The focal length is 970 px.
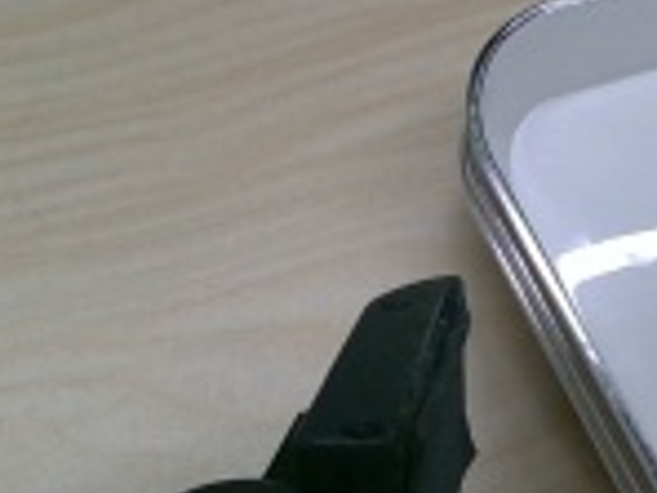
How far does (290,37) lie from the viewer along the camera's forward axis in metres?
0.220

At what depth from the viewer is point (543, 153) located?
19.2 cm

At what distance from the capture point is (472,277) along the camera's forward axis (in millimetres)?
185

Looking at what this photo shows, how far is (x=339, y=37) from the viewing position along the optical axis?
21.9 centimetres

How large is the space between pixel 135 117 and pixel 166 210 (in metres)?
0.024

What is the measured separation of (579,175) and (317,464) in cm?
13.0

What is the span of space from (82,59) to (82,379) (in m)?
0.073

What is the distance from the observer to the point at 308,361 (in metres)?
0.178

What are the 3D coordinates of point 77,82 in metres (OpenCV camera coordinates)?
(-0.049, -0.033, 0.215)

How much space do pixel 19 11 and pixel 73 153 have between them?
40 millimetres

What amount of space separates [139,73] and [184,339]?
0.208 ft

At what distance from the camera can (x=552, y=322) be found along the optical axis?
0.151 m

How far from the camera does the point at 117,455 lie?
0.561 ft

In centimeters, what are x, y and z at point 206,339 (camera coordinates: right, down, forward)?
(-2.1, 1.7, 18.1)

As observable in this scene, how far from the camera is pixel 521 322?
179 millimetres

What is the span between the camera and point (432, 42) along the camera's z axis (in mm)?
217

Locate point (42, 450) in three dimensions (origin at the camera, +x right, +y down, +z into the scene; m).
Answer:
(-0.046, 0.034, 0.172)
